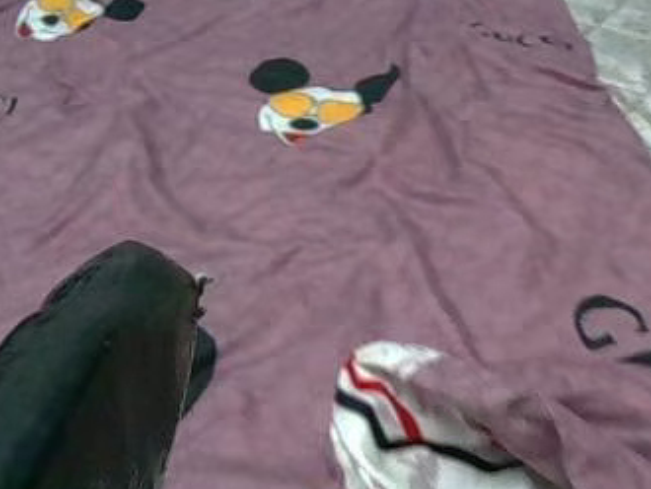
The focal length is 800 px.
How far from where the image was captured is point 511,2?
2.673 feet

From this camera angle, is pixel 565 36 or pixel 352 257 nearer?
pixel 352 257

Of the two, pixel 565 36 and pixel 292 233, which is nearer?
pixel 292 233

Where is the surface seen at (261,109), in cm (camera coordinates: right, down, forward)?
(-5.4, -11.8, 71.6)

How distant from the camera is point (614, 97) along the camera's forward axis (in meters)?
0.713

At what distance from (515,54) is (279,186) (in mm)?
276

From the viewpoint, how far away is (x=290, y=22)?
0.819 m

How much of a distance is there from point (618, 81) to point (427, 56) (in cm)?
18.0

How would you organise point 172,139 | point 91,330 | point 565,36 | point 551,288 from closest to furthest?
point 91,330
point 551,288
point 172,139
point 565,36

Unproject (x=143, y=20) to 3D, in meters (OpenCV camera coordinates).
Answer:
(-0.184, -0.229, 0.847)

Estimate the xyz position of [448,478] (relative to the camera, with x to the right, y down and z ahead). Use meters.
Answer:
(0.061, 0.115, 0.391)

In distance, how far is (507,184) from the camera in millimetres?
595

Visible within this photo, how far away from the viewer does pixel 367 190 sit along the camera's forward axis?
0.614 m

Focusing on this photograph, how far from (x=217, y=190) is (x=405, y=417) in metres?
0.308

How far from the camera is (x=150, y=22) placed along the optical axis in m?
0.842

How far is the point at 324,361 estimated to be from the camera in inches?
19.41

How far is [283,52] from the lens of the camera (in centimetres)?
78.2

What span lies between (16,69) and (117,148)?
0.194 metres

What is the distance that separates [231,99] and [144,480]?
26.04 inches

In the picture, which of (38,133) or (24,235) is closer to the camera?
(24,235)

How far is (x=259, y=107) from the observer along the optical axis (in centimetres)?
71.6

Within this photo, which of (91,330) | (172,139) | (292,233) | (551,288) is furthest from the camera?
(172,139)

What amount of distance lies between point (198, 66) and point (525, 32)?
1.039 ft
